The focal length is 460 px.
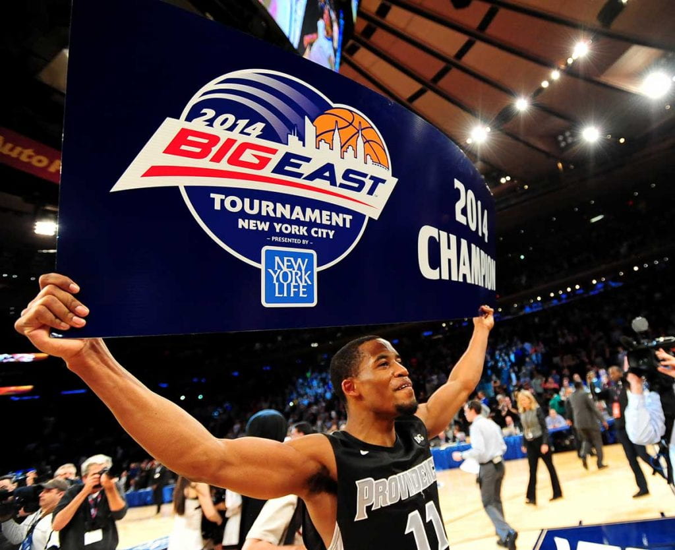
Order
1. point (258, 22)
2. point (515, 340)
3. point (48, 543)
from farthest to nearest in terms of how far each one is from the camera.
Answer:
point (515, 340) → point (258, 22) → point (48, 543)

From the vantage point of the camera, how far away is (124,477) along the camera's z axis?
40.4 ft

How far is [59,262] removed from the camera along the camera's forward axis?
2.98 ft

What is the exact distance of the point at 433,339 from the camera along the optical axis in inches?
799

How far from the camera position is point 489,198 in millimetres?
2299

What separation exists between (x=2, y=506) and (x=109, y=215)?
4445mm

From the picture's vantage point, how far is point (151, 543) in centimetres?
547

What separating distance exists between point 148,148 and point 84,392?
22.0 metres

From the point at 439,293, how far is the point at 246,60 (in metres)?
1.04

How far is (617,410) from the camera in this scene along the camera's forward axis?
6.27 m

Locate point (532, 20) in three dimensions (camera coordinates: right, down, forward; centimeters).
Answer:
(349, -454, 816)

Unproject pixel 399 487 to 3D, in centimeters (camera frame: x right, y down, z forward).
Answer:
(21, 71, 152)

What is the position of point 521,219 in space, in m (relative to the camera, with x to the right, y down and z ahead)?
(7.00, -2.12, 17.33)

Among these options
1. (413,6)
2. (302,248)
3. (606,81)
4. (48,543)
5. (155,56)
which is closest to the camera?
(155,56)

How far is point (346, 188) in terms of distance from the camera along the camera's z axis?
52.8 inches

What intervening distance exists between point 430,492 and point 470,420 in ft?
14.1

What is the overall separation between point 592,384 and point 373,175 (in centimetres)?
933

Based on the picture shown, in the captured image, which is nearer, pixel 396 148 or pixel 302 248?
pixel 302 248

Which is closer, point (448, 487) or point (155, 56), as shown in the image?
point (155, 56)

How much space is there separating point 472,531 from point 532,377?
33.3 feet

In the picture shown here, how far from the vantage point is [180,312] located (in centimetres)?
103

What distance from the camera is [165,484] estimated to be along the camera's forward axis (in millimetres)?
10727

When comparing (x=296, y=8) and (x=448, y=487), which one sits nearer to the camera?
(x=296, y=8)
